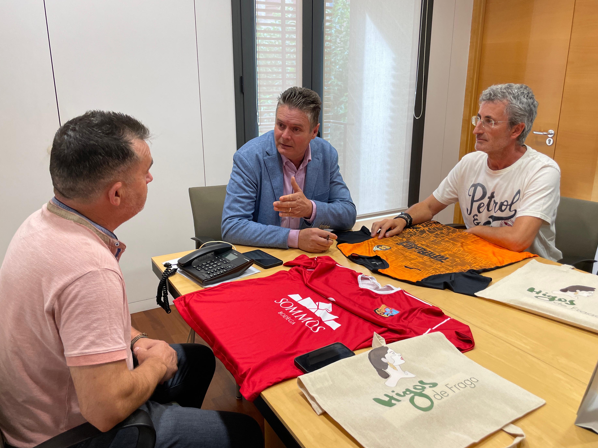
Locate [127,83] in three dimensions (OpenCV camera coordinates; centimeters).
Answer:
(-112, -92, 275)

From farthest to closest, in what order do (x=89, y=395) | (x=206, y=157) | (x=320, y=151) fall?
(x=206, y=157) > (x=320, y=151) > (x=89, y=395)

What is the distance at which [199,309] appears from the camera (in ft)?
4.36

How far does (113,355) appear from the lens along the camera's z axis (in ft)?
3.05

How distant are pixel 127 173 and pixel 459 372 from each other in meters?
0.95

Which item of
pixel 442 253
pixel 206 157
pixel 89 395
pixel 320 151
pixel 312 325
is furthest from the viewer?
pixel 206 157

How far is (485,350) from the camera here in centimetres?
115

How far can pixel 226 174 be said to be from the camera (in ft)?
10.6

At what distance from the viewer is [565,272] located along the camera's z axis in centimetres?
154

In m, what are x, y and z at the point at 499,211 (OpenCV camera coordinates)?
(1.05, -0.07, 2.20)

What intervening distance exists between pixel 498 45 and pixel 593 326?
347cm

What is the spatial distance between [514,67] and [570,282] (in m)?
2.98

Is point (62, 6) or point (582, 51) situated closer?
point (62, 6)

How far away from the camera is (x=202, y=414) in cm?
121

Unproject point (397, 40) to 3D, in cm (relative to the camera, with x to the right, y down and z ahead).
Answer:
(88, -165, 380)

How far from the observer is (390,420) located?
0.83m

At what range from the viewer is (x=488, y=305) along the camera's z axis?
4.64 feet

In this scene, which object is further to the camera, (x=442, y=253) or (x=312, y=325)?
(x=442, y=253)

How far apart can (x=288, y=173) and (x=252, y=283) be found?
0.88 m

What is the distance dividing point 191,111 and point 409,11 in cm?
222

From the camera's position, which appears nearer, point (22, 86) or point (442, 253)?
point (442, 253)

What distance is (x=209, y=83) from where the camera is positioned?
9.87ft

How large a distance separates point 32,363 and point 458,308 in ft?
4.05
